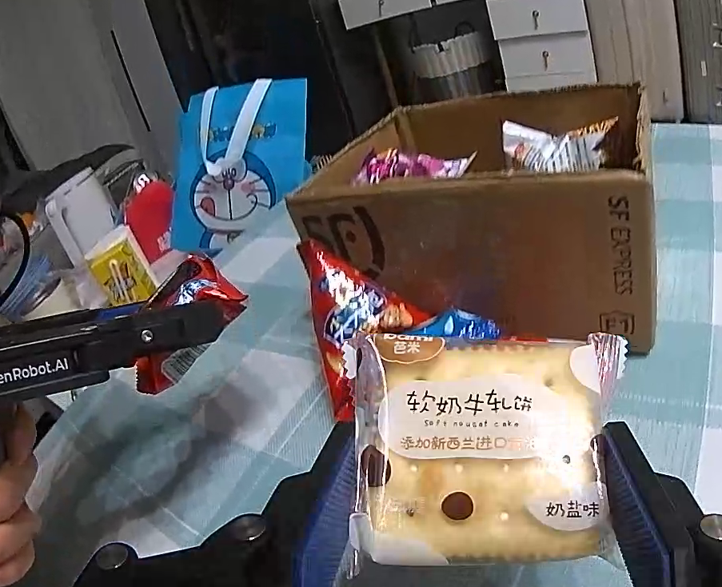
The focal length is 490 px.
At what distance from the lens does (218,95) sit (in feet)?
2.465

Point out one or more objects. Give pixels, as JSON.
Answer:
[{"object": "clear-wrapped nougat cracker", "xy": [482, 454]}]

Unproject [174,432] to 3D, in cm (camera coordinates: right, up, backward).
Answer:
(-15.4, -10.6, -36.3)

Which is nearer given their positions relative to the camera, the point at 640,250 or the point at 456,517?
the point at 456,517

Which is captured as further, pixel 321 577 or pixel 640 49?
pixel 640 49

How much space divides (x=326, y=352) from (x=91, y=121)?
4.384 metres

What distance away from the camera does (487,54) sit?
6.486 feet

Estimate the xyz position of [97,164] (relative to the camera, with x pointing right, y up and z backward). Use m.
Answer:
(-1.235, 0.574, -1.946)

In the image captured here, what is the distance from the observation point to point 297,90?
706mm

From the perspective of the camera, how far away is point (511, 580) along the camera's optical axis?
18.0cm

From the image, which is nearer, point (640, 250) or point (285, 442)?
point (640, 250)

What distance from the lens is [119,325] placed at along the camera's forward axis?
183 mm

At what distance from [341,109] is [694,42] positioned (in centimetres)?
177.7

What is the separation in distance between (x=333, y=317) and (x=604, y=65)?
1.789 m

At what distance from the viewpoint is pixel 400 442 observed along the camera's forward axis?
11.0 centimetres

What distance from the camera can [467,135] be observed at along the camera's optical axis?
403mm

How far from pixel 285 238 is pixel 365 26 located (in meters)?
2.146

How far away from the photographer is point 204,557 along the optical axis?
72mm
